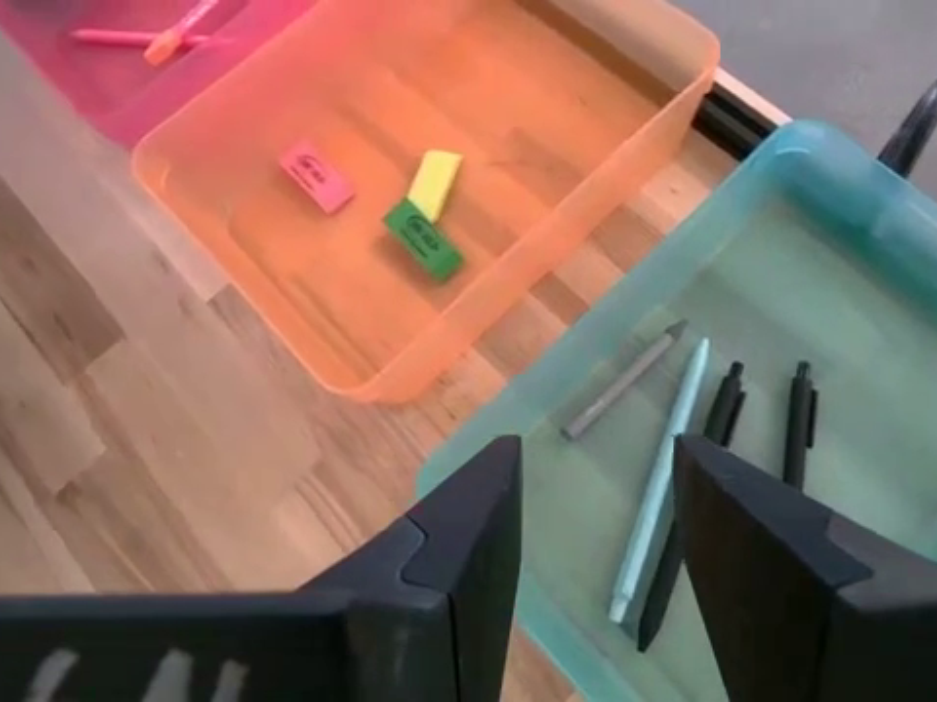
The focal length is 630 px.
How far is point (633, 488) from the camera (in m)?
0.317
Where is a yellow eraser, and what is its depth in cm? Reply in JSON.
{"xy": [440, 164], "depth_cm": 37.2}
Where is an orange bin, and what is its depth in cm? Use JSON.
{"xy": [543, 86], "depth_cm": 39.1}
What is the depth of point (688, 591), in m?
0.302
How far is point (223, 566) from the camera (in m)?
0.318
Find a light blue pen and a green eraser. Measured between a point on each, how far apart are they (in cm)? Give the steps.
Light blue pen: pixel (652, 525), depth ≈ 30.7 cm
Green eraser: pixel (418, 234), depth ≈ 35.3 cm
Gap in the image plane ≈ 19.4 cm
Depth gap = 35.3 - 30.7 = 4.6 cm
Total distance = sqrt(gap in the image plane^2 + depth gap^2) = sqrt(19.4^2 + 4.6^2) = 19.9 cm
